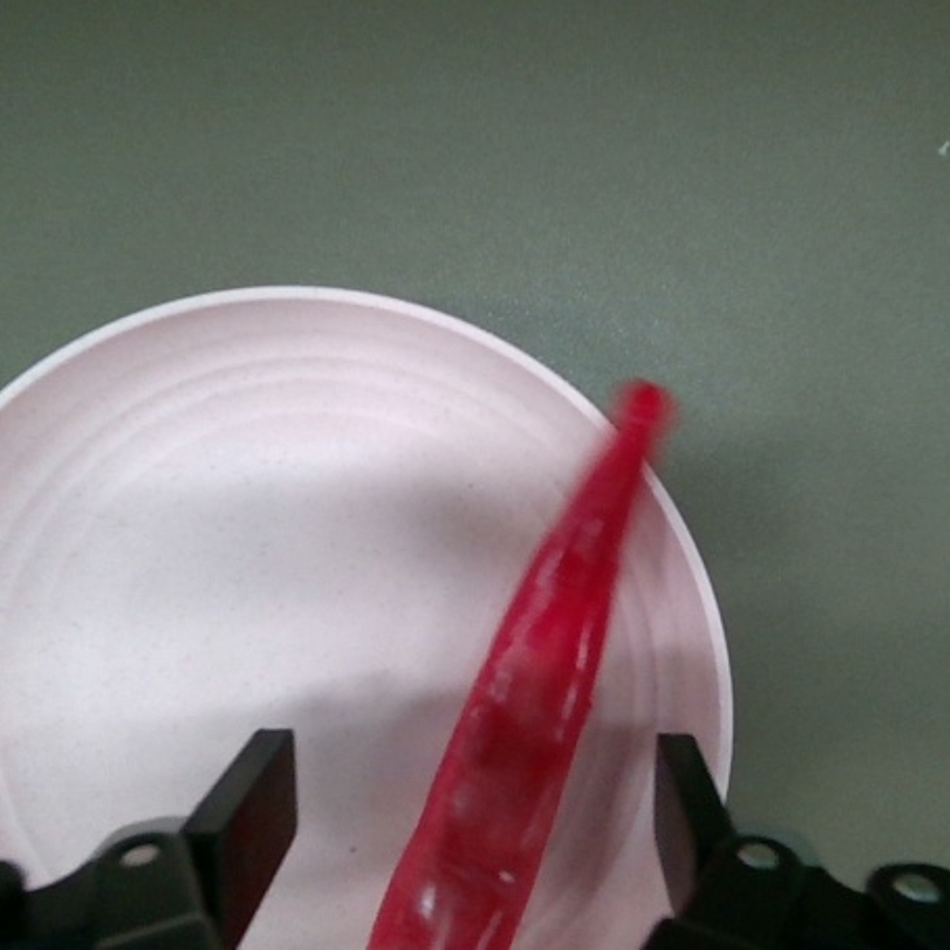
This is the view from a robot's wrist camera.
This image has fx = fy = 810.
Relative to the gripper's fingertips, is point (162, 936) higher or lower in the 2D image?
lower
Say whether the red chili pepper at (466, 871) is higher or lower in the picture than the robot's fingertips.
lower
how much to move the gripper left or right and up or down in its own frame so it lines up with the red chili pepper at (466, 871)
left 0.3 cm, then down 3.4 cm
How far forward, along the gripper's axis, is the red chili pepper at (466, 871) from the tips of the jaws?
1.7 cm
